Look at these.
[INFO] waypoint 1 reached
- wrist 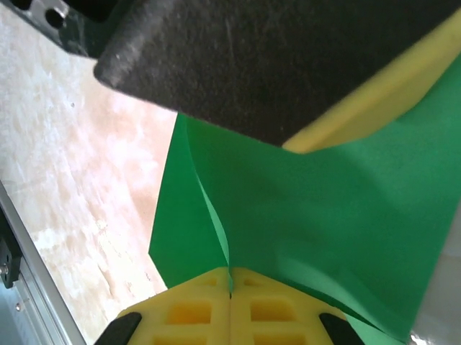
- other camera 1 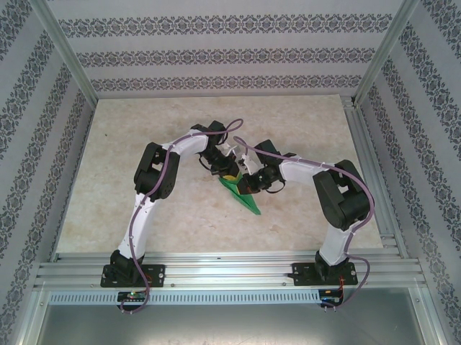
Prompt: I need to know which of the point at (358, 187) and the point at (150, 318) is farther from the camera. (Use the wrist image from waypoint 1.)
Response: the point at (358, 187)

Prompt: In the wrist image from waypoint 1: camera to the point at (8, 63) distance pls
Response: 11.1 inches

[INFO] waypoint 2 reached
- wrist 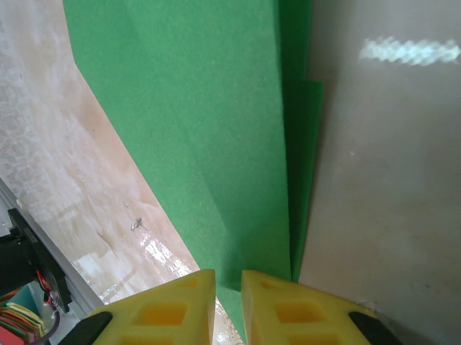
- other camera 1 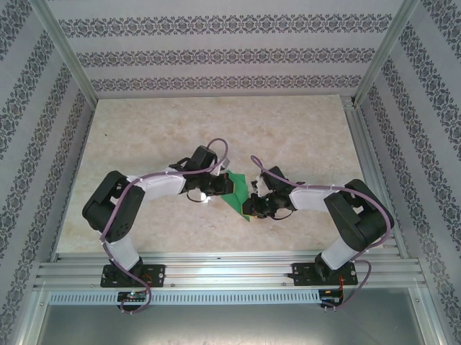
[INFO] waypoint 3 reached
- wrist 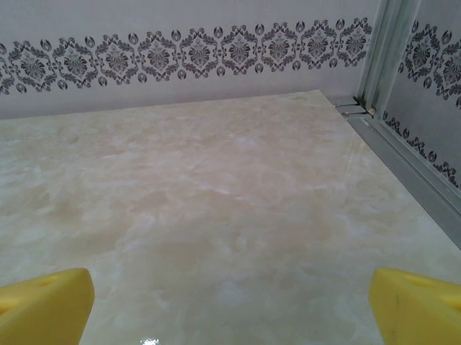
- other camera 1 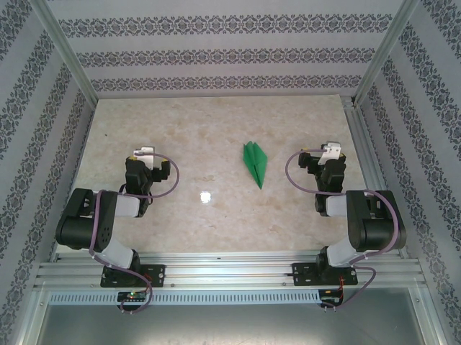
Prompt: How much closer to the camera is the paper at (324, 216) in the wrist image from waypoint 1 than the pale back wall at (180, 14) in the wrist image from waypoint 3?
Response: 10.3 inches

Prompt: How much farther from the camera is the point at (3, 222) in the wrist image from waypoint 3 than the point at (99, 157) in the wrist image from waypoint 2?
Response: 4.6 inches

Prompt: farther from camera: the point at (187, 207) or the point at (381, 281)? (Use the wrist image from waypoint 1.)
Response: the point at (187, 207)

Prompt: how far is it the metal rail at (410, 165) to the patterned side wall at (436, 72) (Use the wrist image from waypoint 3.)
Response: 5.0 inches

